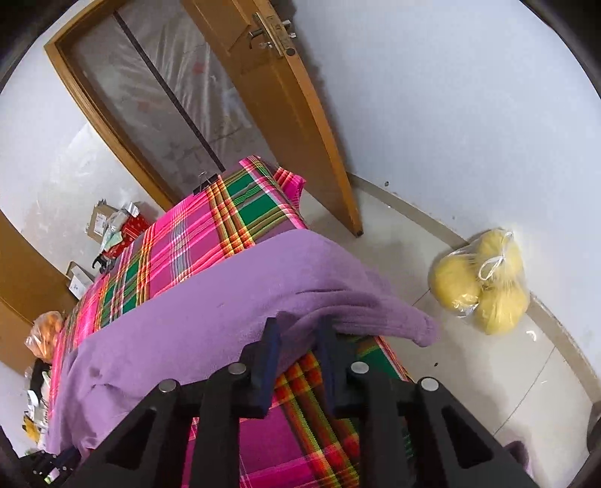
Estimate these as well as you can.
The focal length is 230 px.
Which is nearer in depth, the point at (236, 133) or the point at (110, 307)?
the point at (110, 307)
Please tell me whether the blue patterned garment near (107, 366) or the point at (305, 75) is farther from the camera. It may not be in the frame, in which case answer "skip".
skip
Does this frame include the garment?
yes
